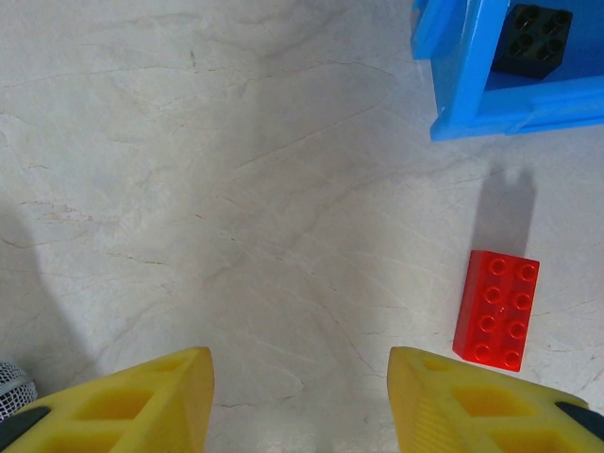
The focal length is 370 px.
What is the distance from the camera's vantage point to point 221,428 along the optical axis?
9.26 inches

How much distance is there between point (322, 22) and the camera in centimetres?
24.4

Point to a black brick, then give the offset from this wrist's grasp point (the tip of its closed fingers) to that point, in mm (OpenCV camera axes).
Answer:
[533, 40], offset (134, -142, 116)

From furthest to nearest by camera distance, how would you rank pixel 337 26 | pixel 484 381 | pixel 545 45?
pixel 337 26 > pixel 545 45 > pixel 484 381

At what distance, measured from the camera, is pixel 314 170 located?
0.239 meters

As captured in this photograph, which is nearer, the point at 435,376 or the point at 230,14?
the point at 435,376

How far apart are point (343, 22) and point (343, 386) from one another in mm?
235

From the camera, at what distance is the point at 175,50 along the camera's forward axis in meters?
0.252

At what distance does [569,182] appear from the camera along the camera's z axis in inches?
8.83

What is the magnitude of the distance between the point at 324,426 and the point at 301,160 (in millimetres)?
168

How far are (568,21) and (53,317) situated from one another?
36.8 cm

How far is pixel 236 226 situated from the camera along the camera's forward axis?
0.242m

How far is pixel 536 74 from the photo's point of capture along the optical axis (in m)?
0.221

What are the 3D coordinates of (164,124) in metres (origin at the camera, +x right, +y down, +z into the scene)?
(-0.089, -0.070, 0.250)

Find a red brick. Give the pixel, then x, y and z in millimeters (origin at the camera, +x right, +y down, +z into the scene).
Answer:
[497, 308], at (112, 45, 205)

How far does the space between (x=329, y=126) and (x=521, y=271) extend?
0.141 metres

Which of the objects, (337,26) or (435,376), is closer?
(435,376)

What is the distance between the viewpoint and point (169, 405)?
6.5 centimetres

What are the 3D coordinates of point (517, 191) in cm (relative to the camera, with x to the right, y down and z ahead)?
(13.6, -2.3, 22.7)
